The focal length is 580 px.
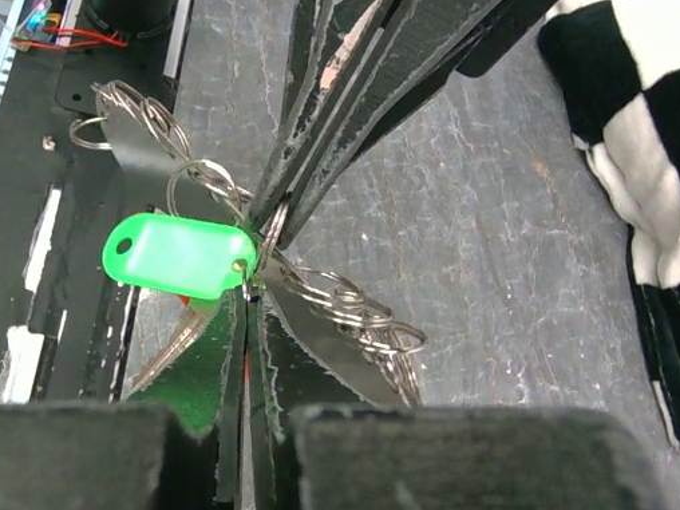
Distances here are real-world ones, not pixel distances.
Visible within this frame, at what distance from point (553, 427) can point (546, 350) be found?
485 mm

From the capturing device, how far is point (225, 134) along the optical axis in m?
0.43

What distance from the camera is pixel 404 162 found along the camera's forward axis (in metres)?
0.49

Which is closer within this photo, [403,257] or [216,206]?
[216,206]

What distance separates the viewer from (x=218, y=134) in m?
0.43

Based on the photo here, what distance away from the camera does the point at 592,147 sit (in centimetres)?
56.3

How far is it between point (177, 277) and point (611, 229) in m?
0.50

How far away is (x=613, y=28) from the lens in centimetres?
52.9

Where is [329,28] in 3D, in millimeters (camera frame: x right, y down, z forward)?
(-2, -49, 124)

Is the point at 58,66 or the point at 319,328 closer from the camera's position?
the point at 319,328

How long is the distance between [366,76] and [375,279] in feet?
1.07

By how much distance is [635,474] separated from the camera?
35 mm

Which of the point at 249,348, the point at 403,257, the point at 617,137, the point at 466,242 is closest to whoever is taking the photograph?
the point at 249,348

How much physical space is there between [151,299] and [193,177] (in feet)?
0.77

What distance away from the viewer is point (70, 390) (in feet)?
1.10

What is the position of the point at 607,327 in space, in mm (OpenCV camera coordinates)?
(221, 60, 526)

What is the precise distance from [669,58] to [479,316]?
254 millimetres

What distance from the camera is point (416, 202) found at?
0.48 metres

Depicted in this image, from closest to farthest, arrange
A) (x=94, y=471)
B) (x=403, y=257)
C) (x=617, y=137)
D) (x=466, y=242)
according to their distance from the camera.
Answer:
(x=94, y=471), (x=403, y=257), (x=466, y=242), (x=617, y=137)

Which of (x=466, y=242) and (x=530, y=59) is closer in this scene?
(x=466, y=242)

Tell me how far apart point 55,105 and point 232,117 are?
0.13m

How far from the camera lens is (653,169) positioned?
50.6 cm

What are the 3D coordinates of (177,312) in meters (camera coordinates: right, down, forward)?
(-0.109, 0.039, 0.376)
